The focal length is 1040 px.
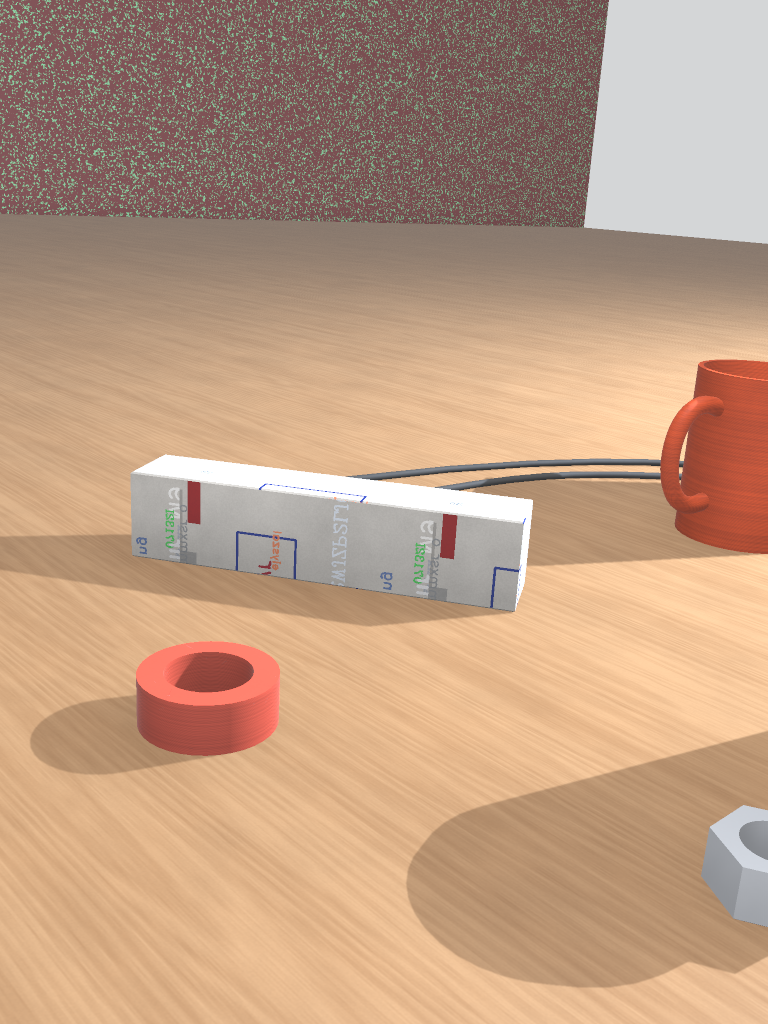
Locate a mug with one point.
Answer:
(721, 458)

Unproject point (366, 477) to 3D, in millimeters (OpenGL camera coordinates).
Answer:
(-11, 23, -682)

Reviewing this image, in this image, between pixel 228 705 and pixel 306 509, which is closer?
pixel 228 705

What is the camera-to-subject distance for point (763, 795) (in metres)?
0.349

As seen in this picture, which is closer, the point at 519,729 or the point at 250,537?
the point at 519,729

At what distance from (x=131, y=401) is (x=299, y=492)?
1.393ft

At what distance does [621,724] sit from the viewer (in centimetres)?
39.0

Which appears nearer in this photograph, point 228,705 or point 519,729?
point 228,705

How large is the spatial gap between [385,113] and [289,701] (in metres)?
4.722

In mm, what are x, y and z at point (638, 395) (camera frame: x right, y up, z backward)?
(253, 116, -1035)

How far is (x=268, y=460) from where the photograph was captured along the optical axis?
721mm

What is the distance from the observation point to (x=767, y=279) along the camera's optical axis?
271.0 centimetres

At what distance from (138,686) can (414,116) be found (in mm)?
4874

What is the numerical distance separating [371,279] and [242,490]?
163.6 centimetres

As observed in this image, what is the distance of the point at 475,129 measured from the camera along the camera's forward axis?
512.3 centimetres

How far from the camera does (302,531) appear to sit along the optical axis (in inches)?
19.77

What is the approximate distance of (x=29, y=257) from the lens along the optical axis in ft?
6.936

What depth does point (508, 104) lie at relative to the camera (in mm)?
5229
